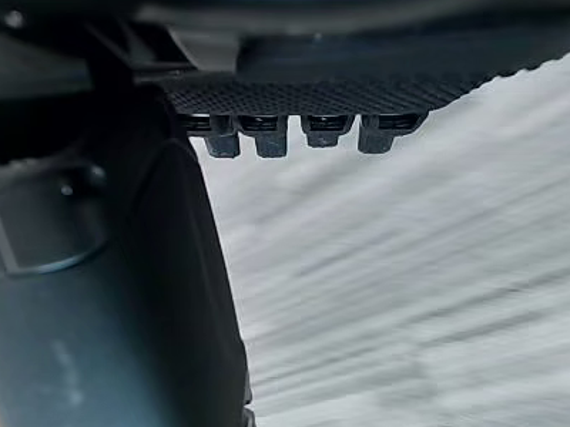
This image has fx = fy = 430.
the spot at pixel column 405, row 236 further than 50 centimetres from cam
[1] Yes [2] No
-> 1
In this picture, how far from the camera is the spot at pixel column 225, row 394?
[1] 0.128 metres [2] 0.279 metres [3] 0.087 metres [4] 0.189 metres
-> 3
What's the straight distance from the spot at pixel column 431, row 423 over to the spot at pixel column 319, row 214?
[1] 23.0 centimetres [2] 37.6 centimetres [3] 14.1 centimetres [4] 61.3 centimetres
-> 2
